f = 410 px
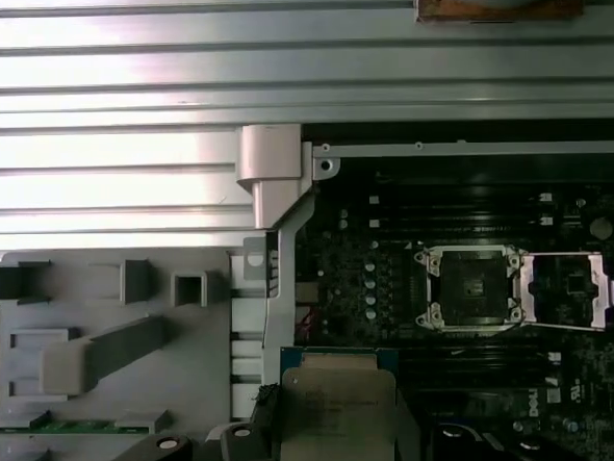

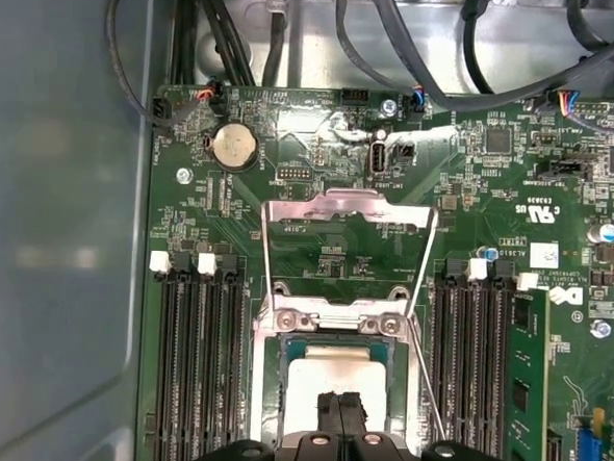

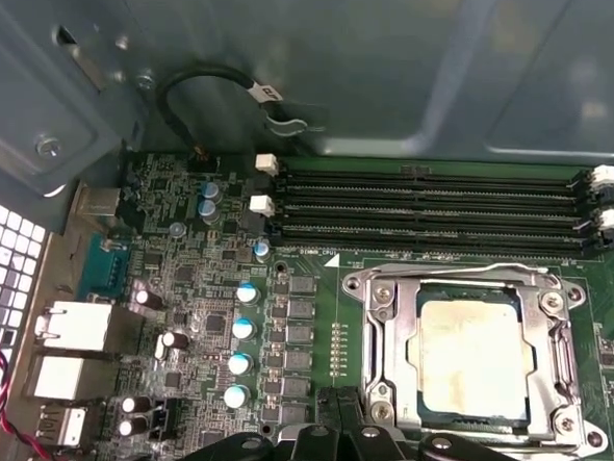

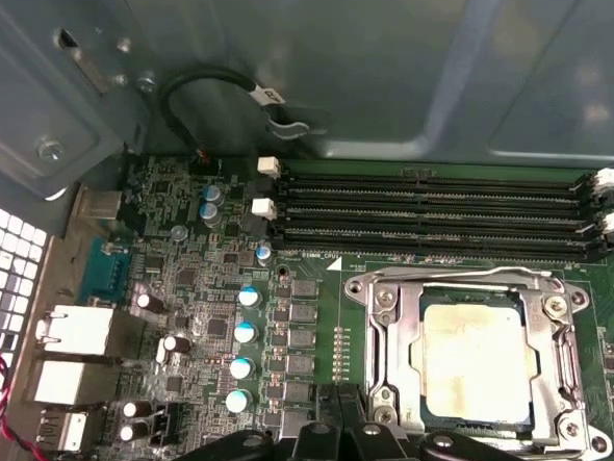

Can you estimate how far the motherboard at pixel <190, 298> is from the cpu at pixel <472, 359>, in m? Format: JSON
{"answer_m": 0.119}
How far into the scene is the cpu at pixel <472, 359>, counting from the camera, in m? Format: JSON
{"answer_m": 0.158}
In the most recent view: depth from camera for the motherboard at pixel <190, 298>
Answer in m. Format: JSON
{"answer_m": 0.181}
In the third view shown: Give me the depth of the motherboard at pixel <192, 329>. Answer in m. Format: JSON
{"answer_m": 0.176}
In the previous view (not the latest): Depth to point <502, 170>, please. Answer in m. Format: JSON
{"answer_m": 0.192}
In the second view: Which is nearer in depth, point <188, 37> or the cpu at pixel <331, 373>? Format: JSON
{"answer": "cpu at pixel <331, 373>"}
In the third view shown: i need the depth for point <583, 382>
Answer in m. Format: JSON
{"answer_m": 0.160}
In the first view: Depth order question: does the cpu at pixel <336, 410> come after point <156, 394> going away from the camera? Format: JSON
{"answer": false}
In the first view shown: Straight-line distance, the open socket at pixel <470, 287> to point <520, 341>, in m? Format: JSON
{"answer_m": 0.064}
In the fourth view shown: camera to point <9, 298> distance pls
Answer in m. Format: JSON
{"answer_m": 0.137}
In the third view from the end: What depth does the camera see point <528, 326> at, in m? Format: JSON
{"answer_m": 0.165}
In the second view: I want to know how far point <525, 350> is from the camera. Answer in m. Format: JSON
{"answer_m": 0.167}
